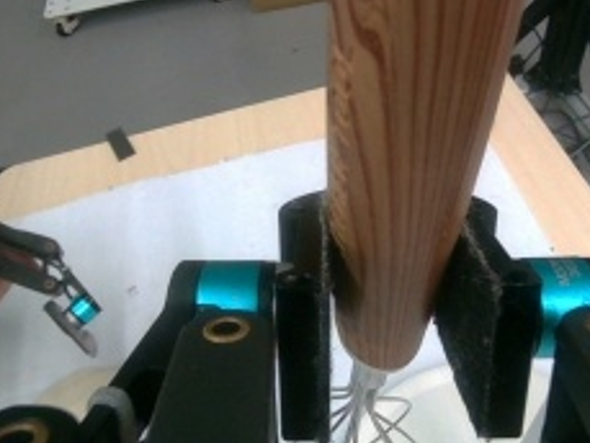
Query: How distant is the spot at (207,181) from the whisk at (416,104), in centimeters? Just the number.
Result: 51.9
Query: Which sits in front relative to the camera, the spot at (570,410) or the spot at (29,372)?
Result: spot at (570,410)
Query: Give me the range from the camera to the spot at (235,222). I need it in centimeters. Just the number.
Result: 53.3
Query: From the camera's point of view, is the whisk at (416,104) more than 3 cm away? Reply YES or NO.
Result: YES.
Query: The spot at (519,341) vs the spot at (526,240): is the first one nearer the camera? Reply YES or NO.
Result: YES.
Query: Say the depth of the spot at (289,9). I need it in centimeters. Just the number.
Result: 185.2
Query: What depth would a depth sensor at the camera report for the spot at (207,181), in centimeters? Just the number.
Result: 57.2
